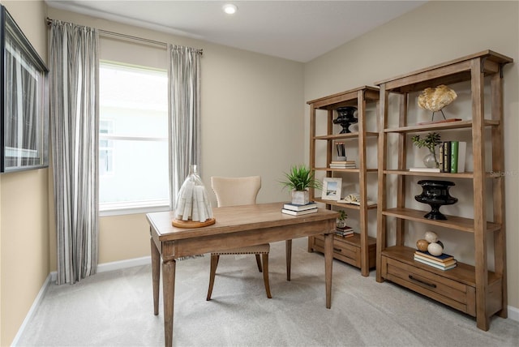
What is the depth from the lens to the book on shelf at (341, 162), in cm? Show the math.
Opposite edges: (330, 162), (355, 162)
Physical size across the view ≈ 28.1 cm
Apparent size = 355 − 330 = 25 px
Focal length ≈ 280 px
Depth = focal length × physical size ÷ apparent size = 280 × 28.1 ÷ 25 = 314.7 cm
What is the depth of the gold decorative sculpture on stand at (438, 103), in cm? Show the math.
Opposite edges: (417, 98), (456, 98)
Physical size across the view ≈ 32.1 cm
Apparent size = 456 − 417 = 39 px
Depth = focal length × physical size ÷ apparent size = 280 × 32.1 ÷ 39 = 230.5 cm
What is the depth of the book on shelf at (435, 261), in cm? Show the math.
Opposite edges: (413, 257), (455, 264)
Physical size across the view ≈ 34.5 cm
Apparent size = √((455 − 413)² + (264 − 257)²) = 43 px
Depth = focal length × physical size ÷ apparent size = 280 × 34.5 ÷ 43 = 224.7 cm
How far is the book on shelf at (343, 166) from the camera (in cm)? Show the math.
Opposite edges: (329, 166), (356, 167)
Physical size across the view ≈ 30.2 cm
Apparent size = √((356 − 329)² + (167 − 166)²) = 27 px
Depth = focal length × physical size ÷ apparent size = 280 × 30.2 ÷ 27 = 313.2 cm
